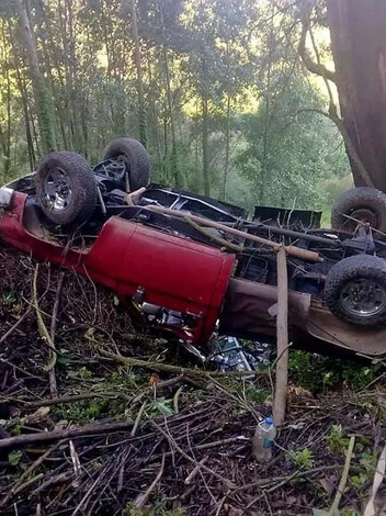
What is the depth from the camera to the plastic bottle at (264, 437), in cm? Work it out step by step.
Edge pixels: (268, 416), (259, 462)
Actual size across the line of sight ≈ 23.8 cm
Size in the image = √((268 − 259)² + (462 − 416)²) = 47 px
Focal length ≈ 510 px
Distance from the camera = focal length × actual size / size in the image = 510 × 23.8 / 47 = 258.3 cm
